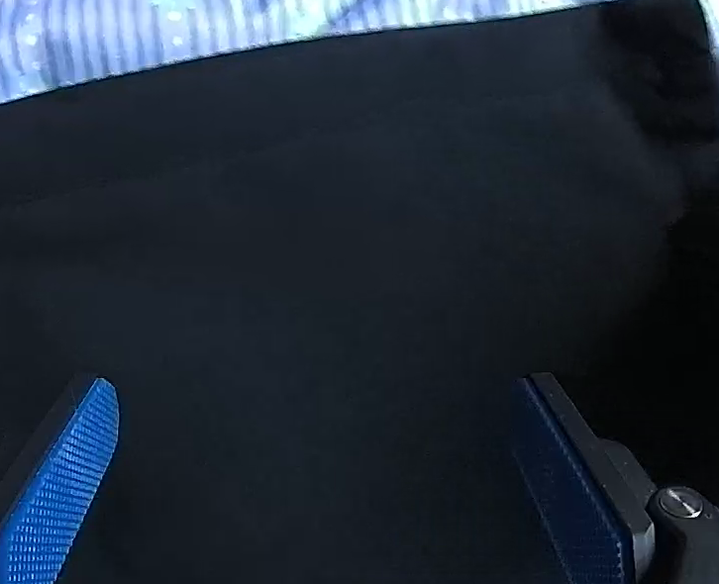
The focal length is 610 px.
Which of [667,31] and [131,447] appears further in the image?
[667,31]

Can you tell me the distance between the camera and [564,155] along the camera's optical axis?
19.2cm

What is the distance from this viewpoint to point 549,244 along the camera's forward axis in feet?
0.611

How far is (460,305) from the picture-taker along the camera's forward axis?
0.180m

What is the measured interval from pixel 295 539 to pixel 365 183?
0.108 meters

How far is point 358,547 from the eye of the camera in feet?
0.543

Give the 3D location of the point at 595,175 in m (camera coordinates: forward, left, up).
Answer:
(0.191, -0.080, 0.037)

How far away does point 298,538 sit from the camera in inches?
6.46

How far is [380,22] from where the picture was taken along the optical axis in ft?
0.644

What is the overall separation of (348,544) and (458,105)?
14.1 cm

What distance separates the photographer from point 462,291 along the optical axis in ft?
0.593

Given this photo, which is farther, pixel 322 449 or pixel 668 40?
pixel 668 40

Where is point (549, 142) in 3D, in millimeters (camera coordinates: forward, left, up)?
(193, -64, 49)

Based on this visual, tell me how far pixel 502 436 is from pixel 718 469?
8.5cm

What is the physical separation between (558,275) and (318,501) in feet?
0.325

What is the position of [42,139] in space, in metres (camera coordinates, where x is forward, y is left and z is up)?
(0.172, 0.102, 0.048)

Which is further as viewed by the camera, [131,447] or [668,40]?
[668,40]

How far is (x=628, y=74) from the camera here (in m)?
0.198

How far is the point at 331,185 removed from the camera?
18.2 cm

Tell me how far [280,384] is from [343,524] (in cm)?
4.5
